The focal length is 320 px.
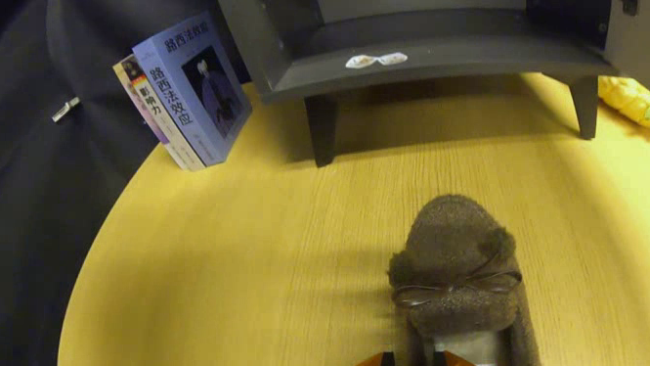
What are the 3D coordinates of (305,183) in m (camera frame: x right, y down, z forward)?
(-0.023, 0.000, 0.378)

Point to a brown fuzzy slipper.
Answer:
(458,270)

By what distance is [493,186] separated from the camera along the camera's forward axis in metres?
0.290

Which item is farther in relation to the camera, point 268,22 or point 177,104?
point 177,104

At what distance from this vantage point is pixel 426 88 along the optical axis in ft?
1.483

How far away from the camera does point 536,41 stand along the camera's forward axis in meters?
0.267

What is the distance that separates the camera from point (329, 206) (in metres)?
0.339

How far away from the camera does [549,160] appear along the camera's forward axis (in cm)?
29.0

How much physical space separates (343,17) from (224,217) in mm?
416

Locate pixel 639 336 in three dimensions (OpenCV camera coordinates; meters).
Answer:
(0.242, 0.135, 0.130)

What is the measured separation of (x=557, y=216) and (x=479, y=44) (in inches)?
8.61

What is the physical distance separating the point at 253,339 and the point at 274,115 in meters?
0.400

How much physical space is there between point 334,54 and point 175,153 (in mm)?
301

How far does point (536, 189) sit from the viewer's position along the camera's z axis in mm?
271

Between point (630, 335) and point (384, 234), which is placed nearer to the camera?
point (630, 335)

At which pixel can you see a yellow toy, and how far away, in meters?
[644,104], 0.249 meters

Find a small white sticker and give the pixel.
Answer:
[395,59]

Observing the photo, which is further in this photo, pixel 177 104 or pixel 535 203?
pixel 177 104

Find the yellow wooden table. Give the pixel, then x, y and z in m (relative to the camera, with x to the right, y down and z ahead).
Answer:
(229, 281), at (-0.105, 0.111, 0.310)

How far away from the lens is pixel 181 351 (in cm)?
26.6

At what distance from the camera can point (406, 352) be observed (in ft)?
0.672
